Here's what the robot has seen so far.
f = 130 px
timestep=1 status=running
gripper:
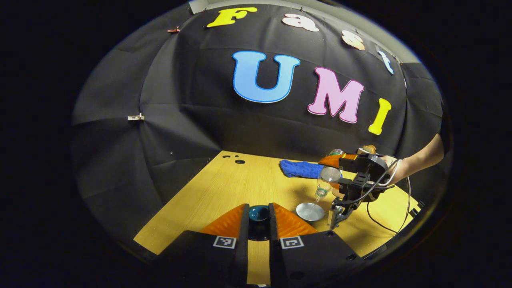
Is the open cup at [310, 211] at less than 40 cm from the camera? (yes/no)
Yes.
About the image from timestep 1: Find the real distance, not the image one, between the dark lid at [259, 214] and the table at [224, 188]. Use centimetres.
32.5
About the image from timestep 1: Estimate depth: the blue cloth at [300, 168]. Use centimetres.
60.0
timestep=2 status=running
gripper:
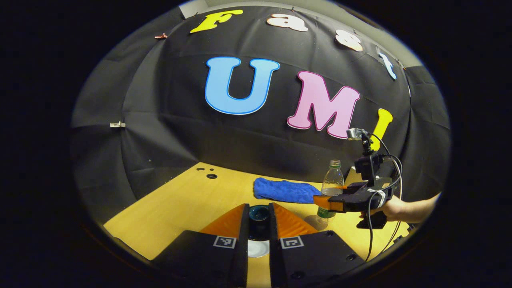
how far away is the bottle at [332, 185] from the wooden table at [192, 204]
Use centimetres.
43.4
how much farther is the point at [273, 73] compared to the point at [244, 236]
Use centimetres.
40.2
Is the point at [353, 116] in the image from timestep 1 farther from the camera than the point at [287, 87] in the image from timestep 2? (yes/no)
Yes.
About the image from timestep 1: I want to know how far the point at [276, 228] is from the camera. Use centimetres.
8.4
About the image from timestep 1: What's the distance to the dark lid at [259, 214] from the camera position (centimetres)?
11.9
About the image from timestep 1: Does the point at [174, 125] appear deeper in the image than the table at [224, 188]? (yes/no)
Yes.
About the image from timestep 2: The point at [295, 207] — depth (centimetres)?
44.6
